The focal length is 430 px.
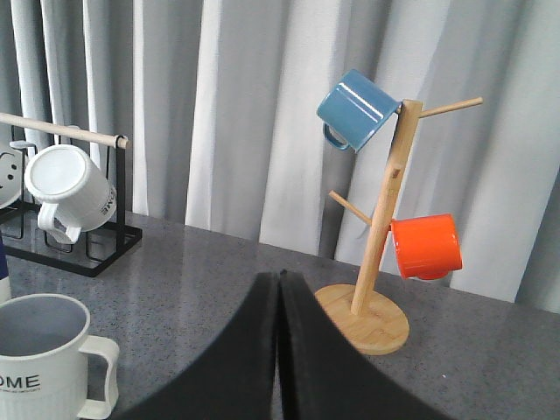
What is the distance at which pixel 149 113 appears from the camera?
27.94 inches

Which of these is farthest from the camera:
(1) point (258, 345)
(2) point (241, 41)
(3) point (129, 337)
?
(2) point (241, 41)

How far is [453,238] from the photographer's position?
48.8cm

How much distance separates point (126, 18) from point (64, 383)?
559 millimetres

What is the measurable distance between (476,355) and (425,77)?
1.200ft

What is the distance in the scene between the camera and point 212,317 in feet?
1.762

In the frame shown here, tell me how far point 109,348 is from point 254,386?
331 millimetres

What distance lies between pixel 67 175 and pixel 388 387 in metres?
0.527

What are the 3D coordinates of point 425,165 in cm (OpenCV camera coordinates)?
(21.9, -5.0, 63.6)

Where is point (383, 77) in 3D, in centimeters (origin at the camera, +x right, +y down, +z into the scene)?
(15.2, -17.5, 61.8)

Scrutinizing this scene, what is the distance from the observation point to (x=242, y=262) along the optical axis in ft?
2.185

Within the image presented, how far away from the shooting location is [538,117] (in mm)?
564

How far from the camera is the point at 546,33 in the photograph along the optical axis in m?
0.540

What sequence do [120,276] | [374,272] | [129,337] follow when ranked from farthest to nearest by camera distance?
1. [120,276]
2. [374,272]
3. [129,337]

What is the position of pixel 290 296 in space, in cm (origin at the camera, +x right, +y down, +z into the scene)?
(0.3, 2.2, 9.7)

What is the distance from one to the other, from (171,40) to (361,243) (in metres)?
0.443

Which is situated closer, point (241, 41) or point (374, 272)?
point (374, 272)

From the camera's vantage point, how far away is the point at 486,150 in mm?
616

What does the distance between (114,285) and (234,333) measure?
1.759 feet

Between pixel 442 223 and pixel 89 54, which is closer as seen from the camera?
pixel 442 223

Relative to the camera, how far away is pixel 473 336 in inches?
22.61

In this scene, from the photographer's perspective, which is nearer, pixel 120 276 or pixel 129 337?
pixel 129 337

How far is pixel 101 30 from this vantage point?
2.276ft
